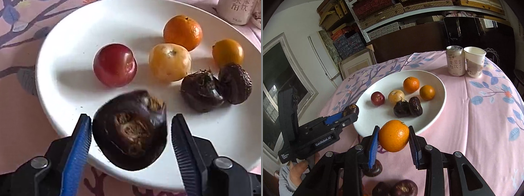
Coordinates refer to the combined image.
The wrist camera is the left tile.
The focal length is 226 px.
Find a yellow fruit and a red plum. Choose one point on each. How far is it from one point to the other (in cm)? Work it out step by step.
Yellow fruit: pixel (169, 62), depth: about 21.5 cm
Red plum: pixel (114, 64), depth: about 19.7 cm
Offset in the image plane: about 5.1 cm
Depth offset = 21.5 - 19.7 = 1.8 cm
Straight-line distance = sqrt(offset in the image plane^2 + depth offset^2) = sqrt(5.1^2 + 1.8^2) = 5.4 cm
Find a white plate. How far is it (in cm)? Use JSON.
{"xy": [251, 139], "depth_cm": 17.9}
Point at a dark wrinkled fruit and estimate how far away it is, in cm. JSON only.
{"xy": [130, 130], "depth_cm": 10.7}
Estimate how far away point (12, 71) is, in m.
0.220
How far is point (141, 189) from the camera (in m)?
0.156
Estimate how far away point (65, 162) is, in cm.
7.9
